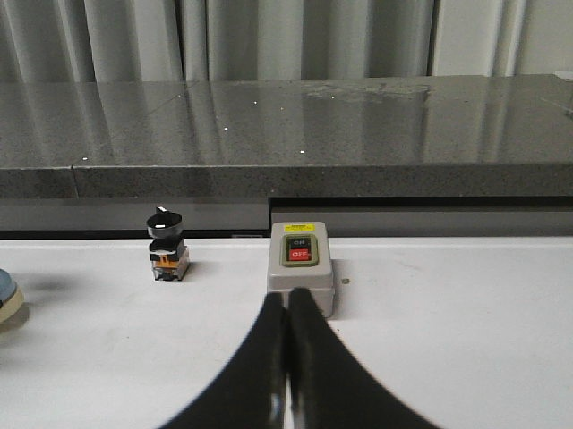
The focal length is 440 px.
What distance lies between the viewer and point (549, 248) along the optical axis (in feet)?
1.650

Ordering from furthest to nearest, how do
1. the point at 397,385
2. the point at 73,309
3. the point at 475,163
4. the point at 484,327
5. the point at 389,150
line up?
the point at 389,150
the point at 475,163
the point at 73,309
the point at 484,327
the point at 397,385

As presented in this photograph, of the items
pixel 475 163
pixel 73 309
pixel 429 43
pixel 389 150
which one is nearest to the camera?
pixel 73 309

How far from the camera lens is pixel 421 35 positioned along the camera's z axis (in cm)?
102.3

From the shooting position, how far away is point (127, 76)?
3.669 ft

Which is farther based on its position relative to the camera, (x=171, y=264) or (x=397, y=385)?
(x=171, y=264)

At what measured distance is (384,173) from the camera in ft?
1.617

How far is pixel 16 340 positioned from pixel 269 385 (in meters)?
0.399

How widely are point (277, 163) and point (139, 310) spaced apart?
21.6 centimetres

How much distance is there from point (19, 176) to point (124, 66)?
2.238ft

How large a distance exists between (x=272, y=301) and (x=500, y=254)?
18.17 inches

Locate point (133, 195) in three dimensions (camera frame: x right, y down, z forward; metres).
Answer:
(-0.175, -0.010, 0.516)

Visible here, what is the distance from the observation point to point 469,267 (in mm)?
472

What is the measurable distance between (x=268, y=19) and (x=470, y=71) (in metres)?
0.495

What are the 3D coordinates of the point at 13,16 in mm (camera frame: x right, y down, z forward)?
(-639, -445, 1051)

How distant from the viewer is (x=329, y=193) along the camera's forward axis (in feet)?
1.661

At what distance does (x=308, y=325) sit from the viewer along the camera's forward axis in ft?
0.302

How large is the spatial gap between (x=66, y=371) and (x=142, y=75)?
88.5cm

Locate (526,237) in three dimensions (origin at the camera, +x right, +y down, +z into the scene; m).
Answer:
(0.289, 0.039, 0.528)

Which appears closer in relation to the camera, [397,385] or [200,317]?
[397,385]

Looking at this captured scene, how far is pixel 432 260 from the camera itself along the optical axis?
487 mm

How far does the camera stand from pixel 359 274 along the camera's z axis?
463 millimetres

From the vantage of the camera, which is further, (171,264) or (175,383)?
(171,264)
